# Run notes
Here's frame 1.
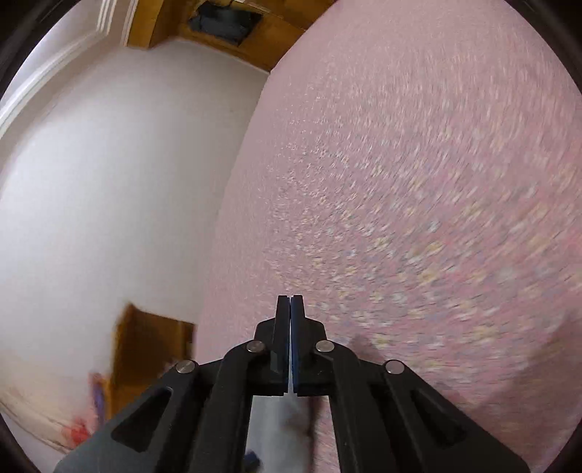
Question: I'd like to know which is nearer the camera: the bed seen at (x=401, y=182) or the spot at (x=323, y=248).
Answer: The bed seen at (x=401, y=182), by the look of it.

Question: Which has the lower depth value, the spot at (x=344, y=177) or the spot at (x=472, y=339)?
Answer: The spot at (x=472, y=339) is closest.

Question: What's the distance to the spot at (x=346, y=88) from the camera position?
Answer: I'd estimate 26.9 cm.

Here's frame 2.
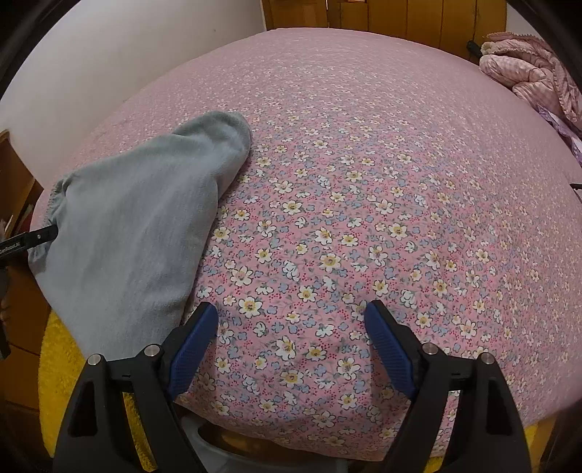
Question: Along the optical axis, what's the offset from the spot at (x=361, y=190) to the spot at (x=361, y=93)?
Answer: About 9.4 cm.

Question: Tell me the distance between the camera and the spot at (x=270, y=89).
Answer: The depth is 29.7 cm.

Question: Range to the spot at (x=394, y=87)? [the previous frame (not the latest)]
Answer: Somewhere near 18.1 cm.

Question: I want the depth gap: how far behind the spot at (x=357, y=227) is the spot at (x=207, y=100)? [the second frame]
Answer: The spot at (x=207, y=100) sits 14.9 cm further back.

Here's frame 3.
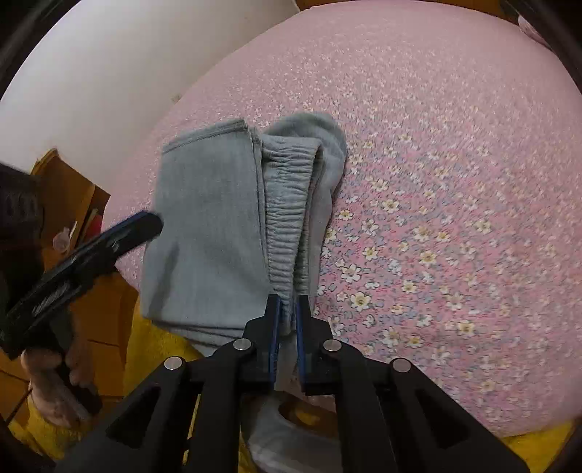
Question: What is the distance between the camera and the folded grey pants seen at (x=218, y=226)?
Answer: I'd estimate 15.4 cm.

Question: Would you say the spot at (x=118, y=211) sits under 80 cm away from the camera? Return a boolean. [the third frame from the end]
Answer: false

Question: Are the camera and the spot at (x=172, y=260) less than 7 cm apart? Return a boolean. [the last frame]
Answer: false

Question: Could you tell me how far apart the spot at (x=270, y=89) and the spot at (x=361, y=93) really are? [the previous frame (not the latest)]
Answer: Looks like 14.1 cm.

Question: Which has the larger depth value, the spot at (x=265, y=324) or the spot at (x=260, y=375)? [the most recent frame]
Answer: The spot at (x=265, y=324) is the more distant one.

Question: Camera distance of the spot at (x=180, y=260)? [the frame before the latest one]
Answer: The spot at (x=180, y=260) sits about 14.1 cm away.

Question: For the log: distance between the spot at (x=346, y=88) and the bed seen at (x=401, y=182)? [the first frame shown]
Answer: About 21.5 cm, straight-line.

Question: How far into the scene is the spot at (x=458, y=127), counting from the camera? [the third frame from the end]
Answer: That's 11.6 cm.

